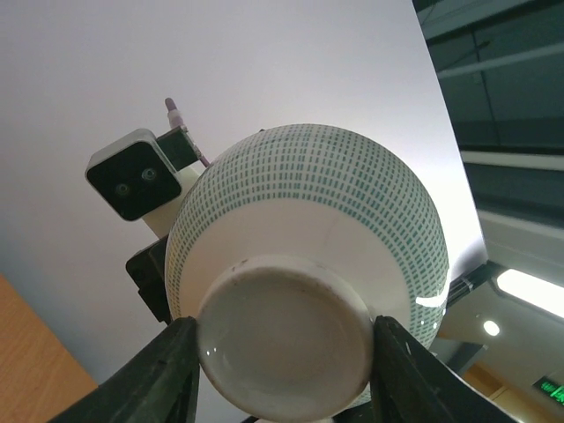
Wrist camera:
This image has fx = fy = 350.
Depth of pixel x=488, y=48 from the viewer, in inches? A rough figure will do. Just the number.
106

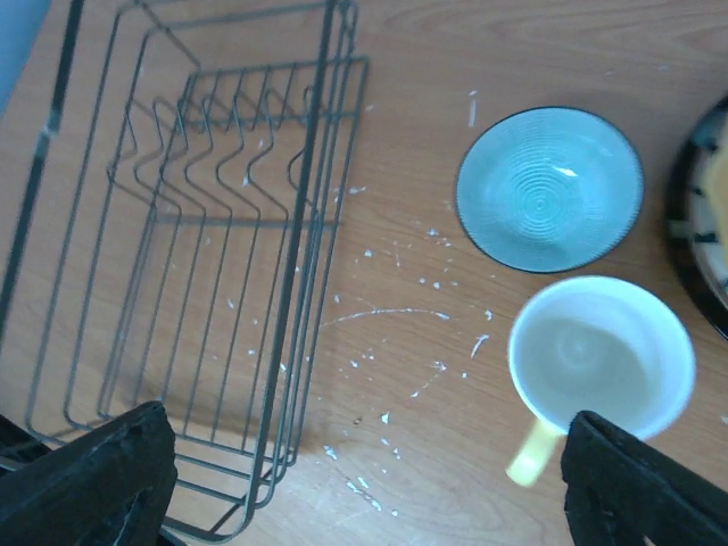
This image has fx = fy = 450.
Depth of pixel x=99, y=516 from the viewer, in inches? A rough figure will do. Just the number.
3

